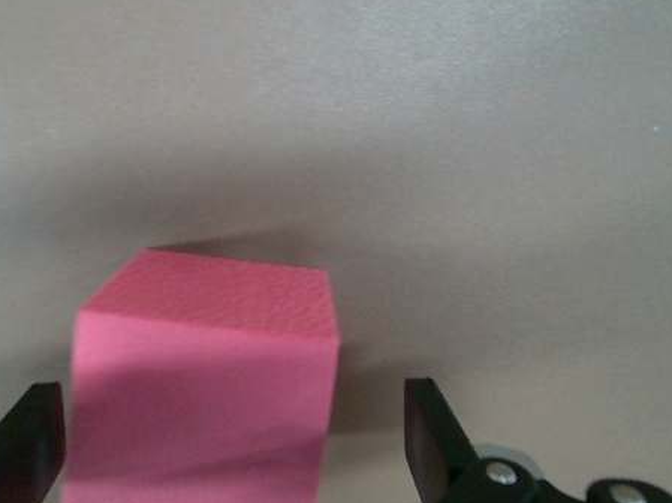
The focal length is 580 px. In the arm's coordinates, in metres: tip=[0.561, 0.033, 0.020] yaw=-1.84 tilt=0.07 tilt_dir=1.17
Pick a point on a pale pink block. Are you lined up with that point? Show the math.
Pale pink block: pixel (205, 361)
Spot straight below the gripper: (236, 388)
Offset right in the image ≈ -0.002 m
Offset up in the image ≈ 0.022 m
Image right, in the arm's axes = (cos(yaw), sin(yaw)) = (cos(-1.84), sin(-1.84)) = (-0.266, -0.964)
Image up, in the arm's axes = (-sin(yaw), cos(yaw)) = (0.964, -0.266)
Move = offset right · image right + offset up · image up = -0.002 · (-0.266, -0.964) + 0.022 · (0.964, -0.266) = (0.022, -0.004) m
Goal = tip + move = (0.561, 0.033) + (0.022, -0.004) = (0.583, 0.029) m
Distance to move = √(0.022² + (-0.004)²) = 0.022 m
Lined up (within 0.02 m)? 0.022 ≥ 0.02, so no
